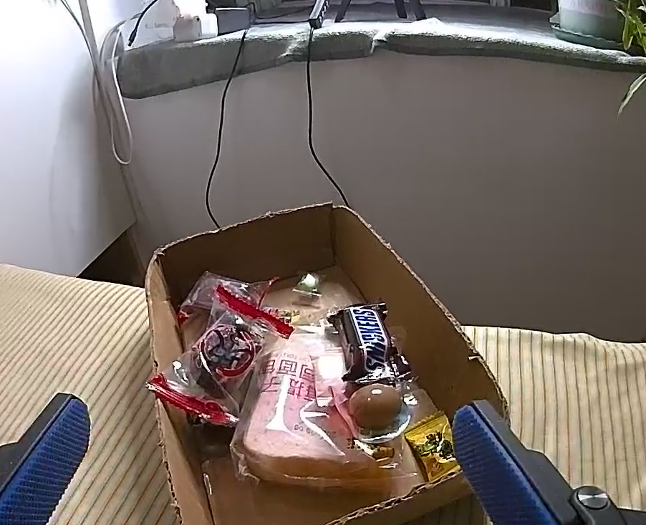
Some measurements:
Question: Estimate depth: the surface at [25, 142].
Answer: 50.5 cm

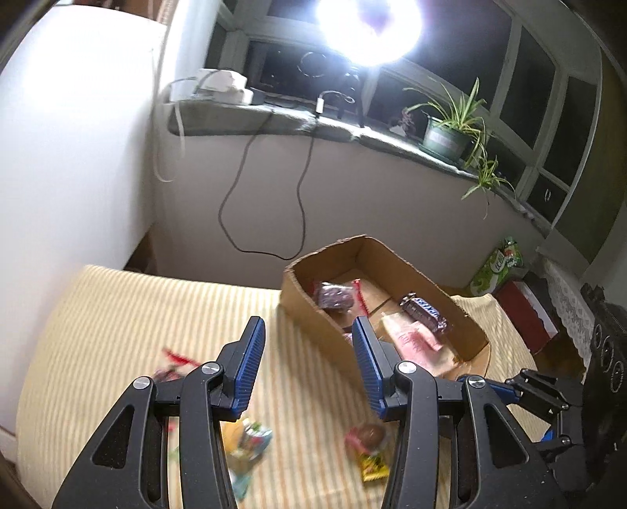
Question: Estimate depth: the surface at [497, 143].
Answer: 111.1 cm

